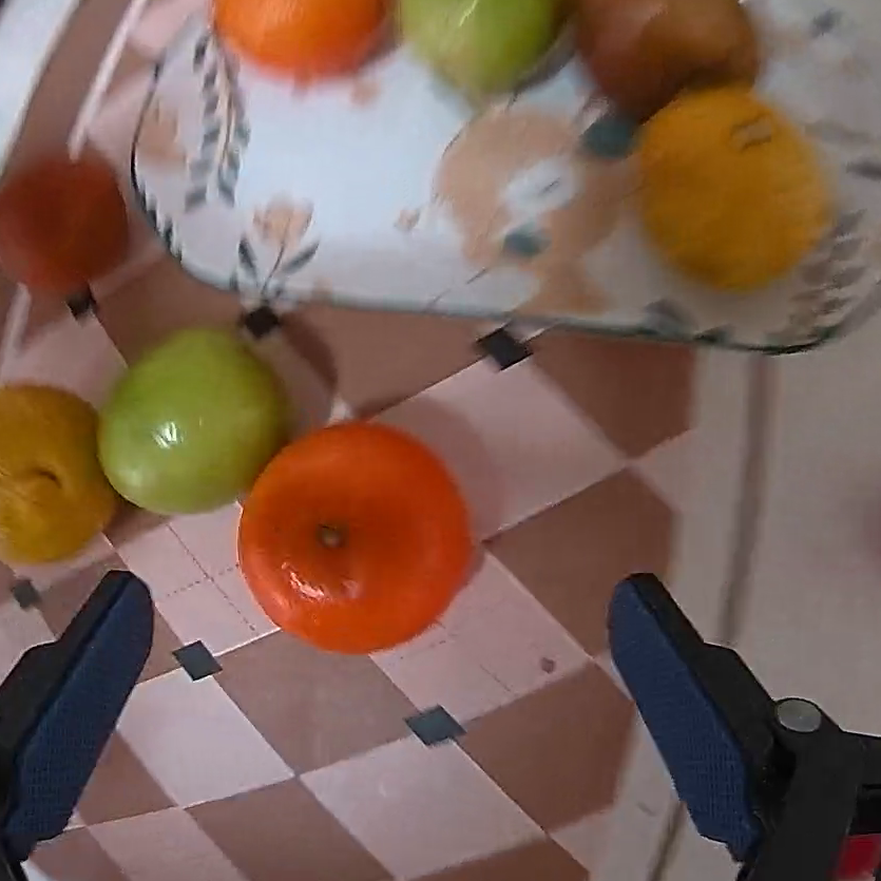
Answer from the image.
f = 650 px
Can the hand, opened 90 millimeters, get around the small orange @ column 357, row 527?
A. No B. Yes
B.
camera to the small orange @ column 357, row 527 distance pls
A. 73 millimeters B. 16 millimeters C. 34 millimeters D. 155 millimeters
D.
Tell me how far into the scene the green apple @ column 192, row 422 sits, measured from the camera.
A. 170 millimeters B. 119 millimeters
A.
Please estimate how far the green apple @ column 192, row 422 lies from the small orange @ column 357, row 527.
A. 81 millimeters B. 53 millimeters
B.
